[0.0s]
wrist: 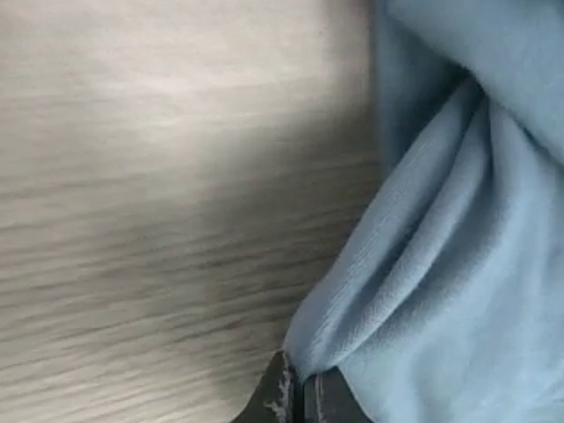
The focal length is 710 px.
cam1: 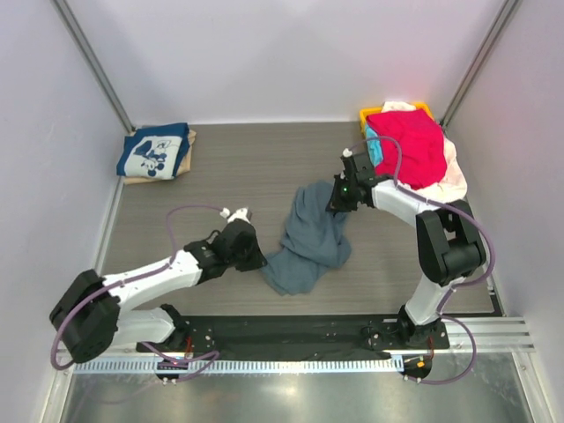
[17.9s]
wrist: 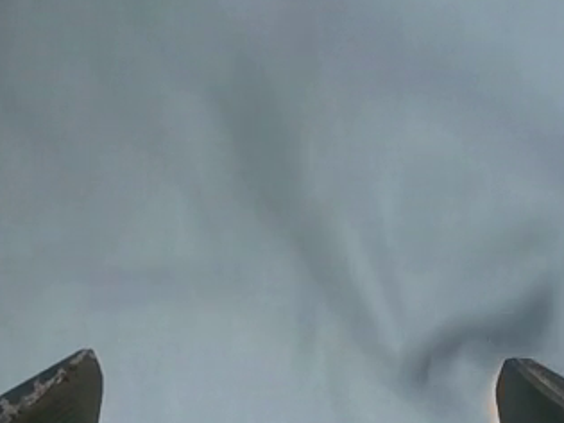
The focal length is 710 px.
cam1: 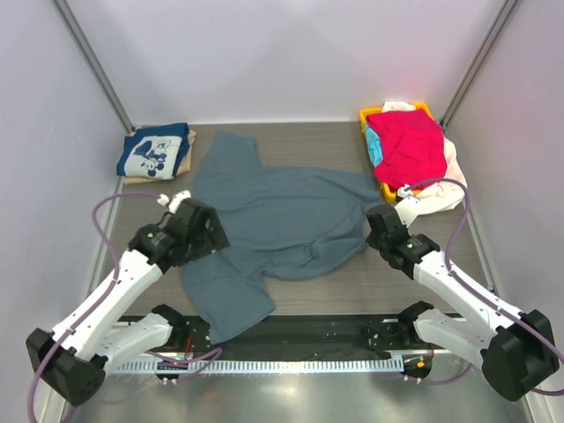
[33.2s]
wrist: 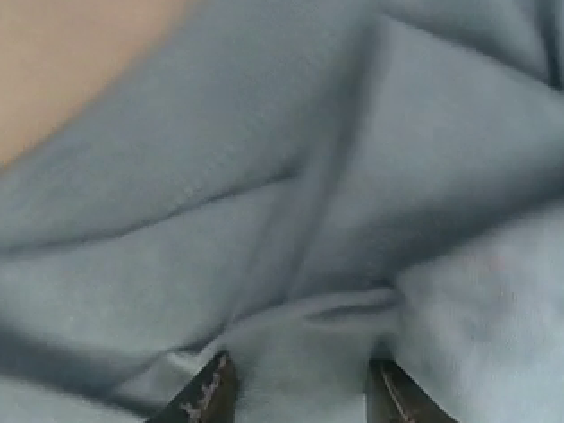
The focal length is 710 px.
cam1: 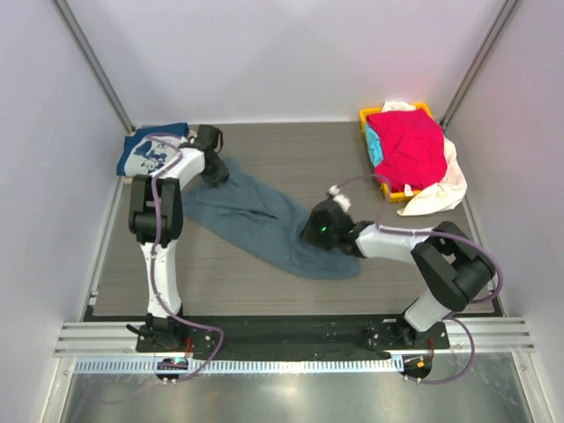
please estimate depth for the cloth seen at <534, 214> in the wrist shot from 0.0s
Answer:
~17.5 cm
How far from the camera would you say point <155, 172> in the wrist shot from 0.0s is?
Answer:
~17.1 cm
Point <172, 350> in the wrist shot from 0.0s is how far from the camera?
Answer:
~18.2 cm
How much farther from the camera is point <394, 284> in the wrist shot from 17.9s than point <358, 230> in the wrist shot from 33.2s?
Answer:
14.9 cm
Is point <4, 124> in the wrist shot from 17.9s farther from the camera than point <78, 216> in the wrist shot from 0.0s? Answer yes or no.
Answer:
Yes
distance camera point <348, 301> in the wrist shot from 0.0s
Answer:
~15.2 cm
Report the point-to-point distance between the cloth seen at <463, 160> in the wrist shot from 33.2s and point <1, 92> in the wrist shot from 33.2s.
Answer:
~8.7 cm
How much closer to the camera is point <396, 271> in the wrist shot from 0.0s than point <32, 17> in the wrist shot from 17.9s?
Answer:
9.3 cm
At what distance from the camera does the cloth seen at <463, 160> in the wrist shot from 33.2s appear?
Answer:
~14.1 cm
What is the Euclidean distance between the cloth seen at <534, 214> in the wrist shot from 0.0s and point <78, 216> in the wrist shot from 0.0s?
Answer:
~11.1 cm
